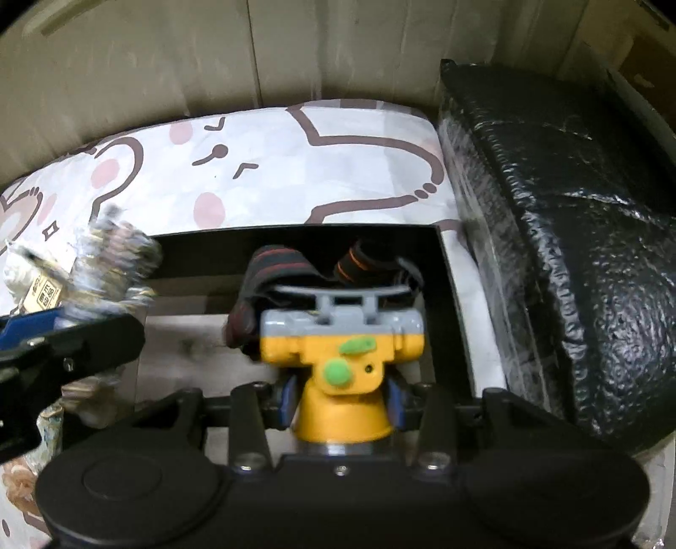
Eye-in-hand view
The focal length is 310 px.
### Distance of pixel (241,359) from the lens? I need it in cm.
16.8 cm

### Distance of pixel (197,326) from the lens? I need it in cm.
17.3 cm

### Distance of pixel (205,168) from the lens? I need it in cm.
22.0 cm

### Distance of pixel (355,405) from the lens? I need it in cm.
10.0 cm

### Distance of pixel (230,216) from the lens? I need it in cm.
20.3 cm

